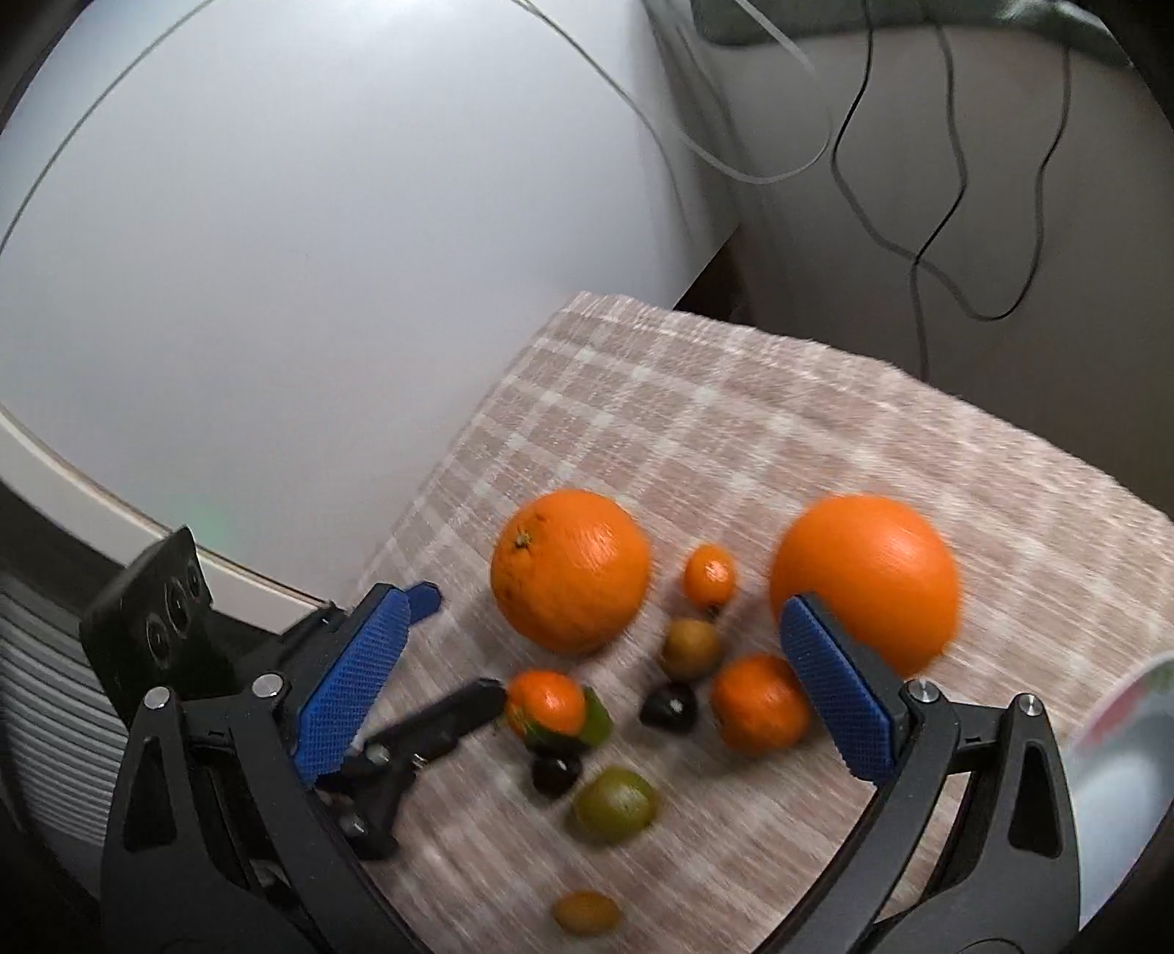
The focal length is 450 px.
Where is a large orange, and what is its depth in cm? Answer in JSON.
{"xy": [572, 561], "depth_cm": 17.5}
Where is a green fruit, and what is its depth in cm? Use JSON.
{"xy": [617, 806], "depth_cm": 14.9}
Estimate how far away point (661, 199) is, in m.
0.383
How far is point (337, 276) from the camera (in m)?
0.230
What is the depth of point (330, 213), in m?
0.209
